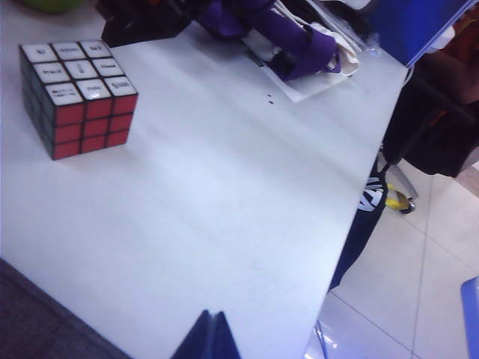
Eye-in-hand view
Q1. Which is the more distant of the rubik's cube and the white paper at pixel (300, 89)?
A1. The white paper.

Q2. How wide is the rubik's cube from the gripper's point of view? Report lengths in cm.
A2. Around 8.3 cm.

